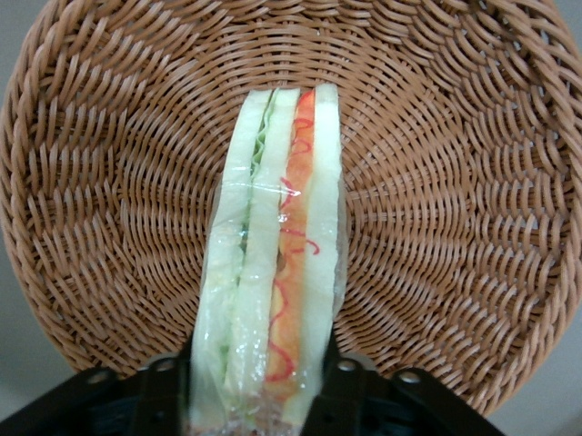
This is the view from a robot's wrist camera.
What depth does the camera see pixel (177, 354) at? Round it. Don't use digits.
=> thirteen centimetres
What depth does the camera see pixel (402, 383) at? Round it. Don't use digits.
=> eleven centimetres
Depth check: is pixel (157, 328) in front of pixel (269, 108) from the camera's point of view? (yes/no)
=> no
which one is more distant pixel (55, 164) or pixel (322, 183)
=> pixel (55, 164)
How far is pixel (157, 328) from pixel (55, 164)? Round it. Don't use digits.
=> twelve centimetres
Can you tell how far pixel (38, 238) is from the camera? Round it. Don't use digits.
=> nineteen centimetres
